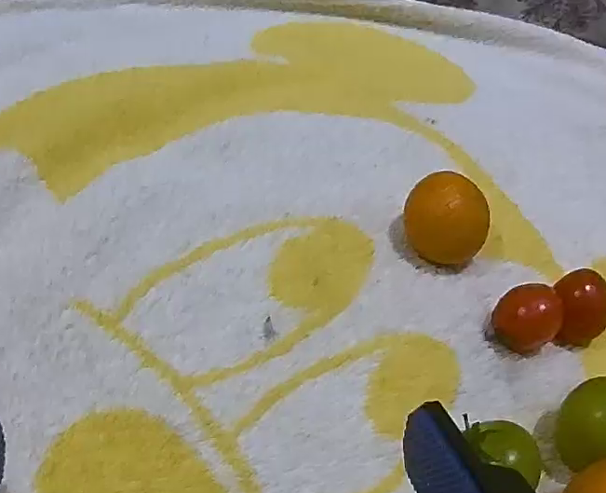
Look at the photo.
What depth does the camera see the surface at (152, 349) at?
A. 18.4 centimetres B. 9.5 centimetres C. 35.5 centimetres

A

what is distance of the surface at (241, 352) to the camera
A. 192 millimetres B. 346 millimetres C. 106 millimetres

A

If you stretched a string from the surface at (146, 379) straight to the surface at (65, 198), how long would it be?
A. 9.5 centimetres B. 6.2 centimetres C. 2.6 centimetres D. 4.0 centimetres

A

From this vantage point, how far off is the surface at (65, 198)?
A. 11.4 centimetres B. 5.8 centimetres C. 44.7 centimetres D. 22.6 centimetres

D

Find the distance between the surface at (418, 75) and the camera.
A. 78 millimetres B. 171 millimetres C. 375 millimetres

C

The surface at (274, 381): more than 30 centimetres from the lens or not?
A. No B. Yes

A

